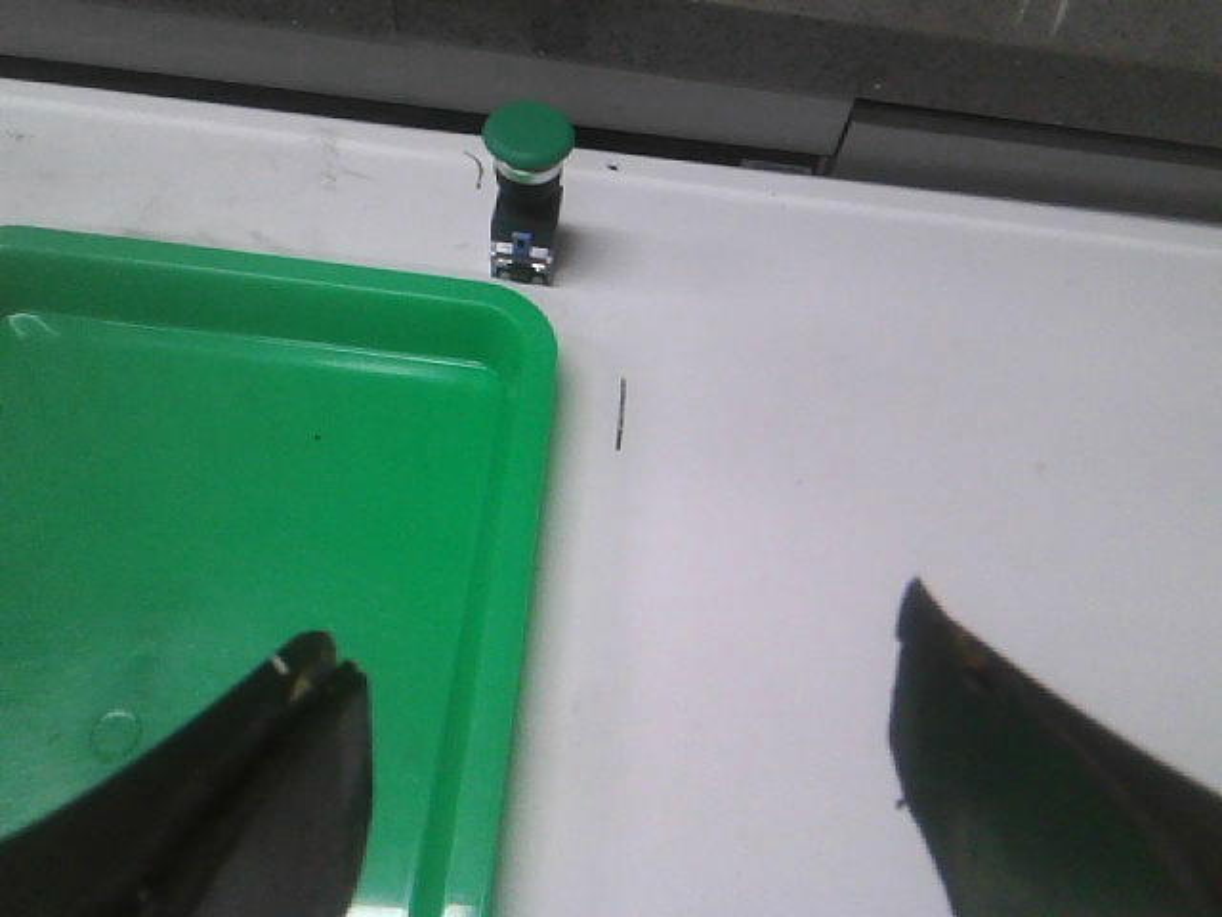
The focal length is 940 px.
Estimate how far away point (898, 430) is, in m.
0.42
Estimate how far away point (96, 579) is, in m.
0.34
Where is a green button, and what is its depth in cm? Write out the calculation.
Location: (527, 134)
Opposite edges: (484, 136), (573, 136)
Apparent size = 573 − 484 = 89 px
True size ≈ 3.7 cm
Depth = focal length × true size ÷ apparent size = 940 × 3.7 ÷ 89 = 39.1 cm
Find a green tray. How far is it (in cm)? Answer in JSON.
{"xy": [256, 447], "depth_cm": 37.9}
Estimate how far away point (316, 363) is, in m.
0.41
